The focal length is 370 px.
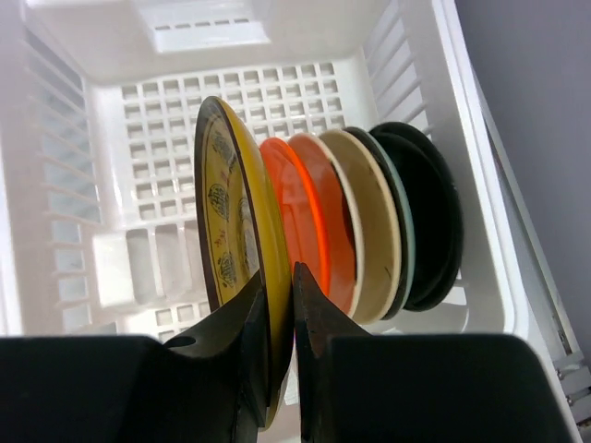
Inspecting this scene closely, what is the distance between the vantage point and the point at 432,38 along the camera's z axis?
10.08 inches

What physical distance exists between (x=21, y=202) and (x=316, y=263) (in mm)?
179

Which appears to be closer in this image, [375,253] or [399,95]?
[375,253]

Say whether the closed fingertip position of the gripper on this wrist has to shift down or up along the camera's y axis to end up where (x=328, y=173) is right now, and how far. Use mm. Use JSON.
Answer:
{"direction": "up", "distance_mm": 51}

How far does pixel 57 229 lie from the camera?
244 mm

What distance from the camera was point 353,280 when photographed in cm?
22.4

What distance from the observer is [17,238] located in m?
0.204

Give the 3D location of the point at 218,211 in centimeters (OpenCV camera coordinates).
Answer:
(-4.7, -0.7, 21.9)

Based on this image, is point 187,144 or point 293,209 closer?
point 293,209

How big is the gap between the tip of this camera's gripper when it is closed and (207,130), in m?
0.089

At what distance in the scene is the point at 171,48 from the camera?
33.5 centimetres

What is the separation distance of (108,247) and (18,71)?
0.136m

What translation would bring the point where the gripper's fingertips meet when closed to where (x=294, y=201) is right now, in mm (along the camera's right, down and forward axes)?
(3, -33, 74)

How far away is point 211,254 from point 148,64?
0.215m

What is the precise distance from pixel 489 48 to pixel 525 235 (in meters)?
0.215

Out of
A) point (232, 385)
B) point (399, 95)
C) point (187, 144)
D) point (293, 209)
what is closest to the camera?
point (232, 385)

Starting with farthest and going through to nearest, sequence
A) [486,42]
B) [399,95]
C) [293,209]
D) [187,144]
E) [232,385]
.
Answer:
[486,42], [187,144], [399,95], [293,209], [232,385]

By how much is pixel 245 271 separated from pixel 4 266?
133 mm

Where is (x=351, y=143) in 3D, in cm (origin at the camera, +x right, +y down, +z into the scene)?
(3.5, -5.3, 23.8)

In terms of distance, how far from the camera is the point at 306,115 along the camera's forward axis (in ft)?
1.216

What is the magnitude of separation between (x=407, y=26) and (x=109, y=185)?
0.294 metres

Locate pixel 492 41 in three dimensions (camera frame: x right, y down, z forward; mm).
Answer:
(215, -202, 397)

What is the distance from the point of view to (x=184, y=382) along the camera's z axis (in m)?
0.045

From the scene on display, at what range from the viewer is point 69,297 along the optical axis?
240mm

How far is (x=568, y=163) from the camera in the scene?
36.0cm

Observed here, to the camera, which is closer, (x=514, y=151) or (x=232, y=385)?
(x=232, y=385)

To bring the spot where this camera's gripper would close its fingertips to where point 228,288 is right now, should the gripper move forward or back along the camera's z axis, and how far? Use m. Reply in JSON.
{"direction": "forward", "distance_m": 0.071}
